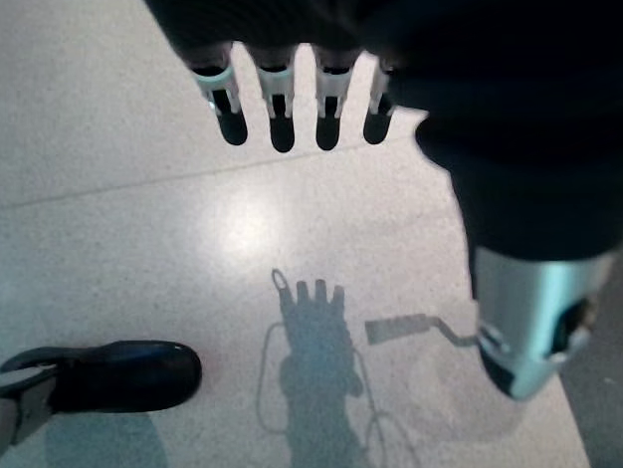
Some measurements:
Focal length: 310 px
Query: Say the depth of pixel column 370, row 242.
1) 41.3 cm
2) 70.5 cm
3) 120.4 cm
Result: 1
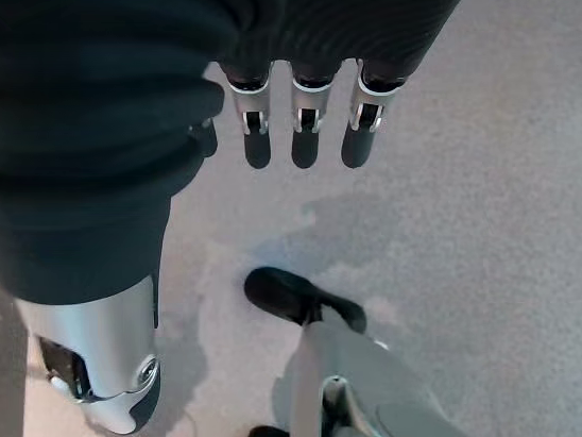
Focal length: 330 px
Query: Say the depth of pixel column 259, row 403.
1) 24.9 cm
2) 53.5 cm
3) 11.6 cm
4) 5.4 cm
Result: 2
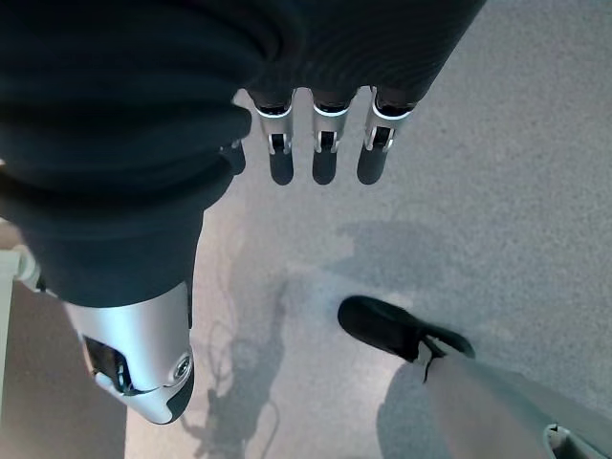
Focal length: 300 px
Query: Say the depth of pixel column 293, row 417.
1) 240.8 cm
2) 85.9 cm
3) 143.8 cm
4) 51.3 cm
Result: 4
